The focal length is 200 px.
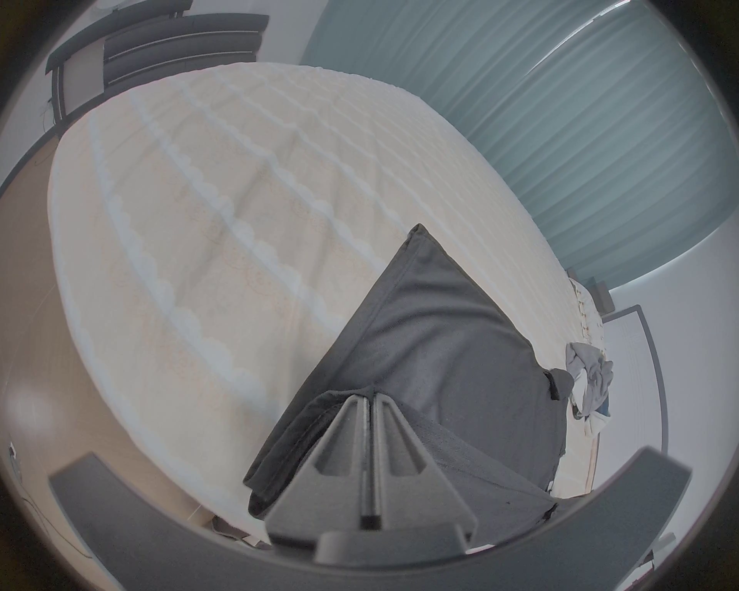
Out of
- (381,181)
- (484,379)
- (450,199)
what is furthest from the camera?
(450,199)

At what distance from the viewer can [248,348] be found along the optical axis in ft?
0.389

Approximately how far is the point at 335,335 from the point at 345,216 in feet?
0.407

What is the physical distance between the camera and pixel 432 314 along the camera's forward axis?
199 millimetres

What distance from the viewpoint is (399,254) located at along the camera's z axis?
0.704 feet

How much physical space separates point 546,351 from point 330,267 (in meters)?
0.487

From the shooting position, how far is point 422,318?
0.192m

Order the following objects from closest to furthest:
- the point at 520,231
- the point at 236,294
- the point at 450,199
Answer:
the point at 236,294 < the point at 450,199 < the point at 520,231

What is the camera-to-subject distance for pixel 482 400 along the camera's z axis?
0.625ft

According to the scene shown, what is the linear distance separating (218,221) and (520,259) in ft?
2.002

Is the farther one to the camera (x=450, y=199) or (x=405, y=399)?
(x=450, y=199)

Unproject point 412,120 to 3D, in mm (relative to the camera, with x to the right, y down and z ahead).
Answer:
(136, -534, 479)

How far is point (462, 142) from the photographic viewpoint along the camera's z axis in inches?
27.60

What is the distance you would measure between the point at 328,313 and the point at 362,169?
0.208m

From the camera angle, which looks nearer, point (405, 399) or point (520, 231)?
point (405, 399)

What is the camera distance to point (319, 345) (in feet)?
0.468

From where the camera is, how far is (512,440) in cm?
19.5

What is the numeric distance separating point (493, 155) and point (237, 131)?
1527 millimetres

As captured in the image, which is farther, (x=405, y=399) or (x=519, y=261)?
(x=519, y=261)

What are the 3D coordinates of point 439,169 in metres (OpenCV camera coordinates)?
(0.160, -0.281, 0.385)

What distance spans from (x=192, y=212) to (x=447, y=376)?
272 millimetres

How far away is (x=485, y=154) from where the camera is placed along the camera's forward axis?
1062mm

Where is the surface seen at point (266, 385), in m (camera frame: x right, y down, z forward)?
(-0.066, 0.059, 0.116)
